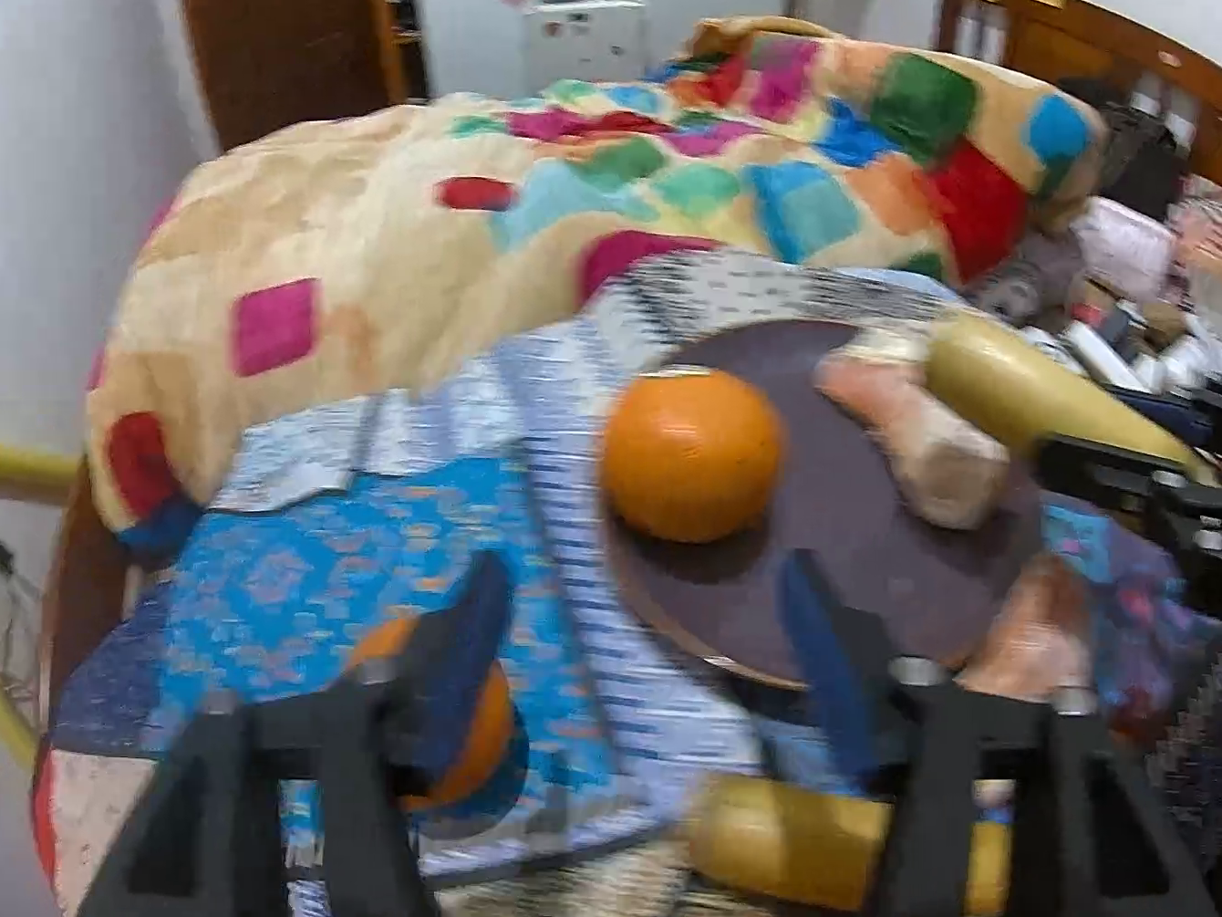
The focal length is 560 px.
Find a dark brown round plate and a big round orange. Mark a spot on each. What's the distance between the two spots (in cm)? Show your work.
Dark brown round plate: at (937, 586), depth ~ 18.8 cm
Big round orange: at (693, 442), depth ~ 18.4 cm
Difference across the image ~ 11.1 cm
Depth difference = 18.8 - 18.4 = 0.4 cm
Distance = sqrt(difference across the image**2 + depth difference**2) = sqrt(11.1**2 + 0.4**2) = 11.1 cm
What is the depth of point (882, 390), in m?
0.25
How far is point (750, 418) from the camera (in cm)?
19.2
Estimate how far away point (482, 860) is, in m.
0.14
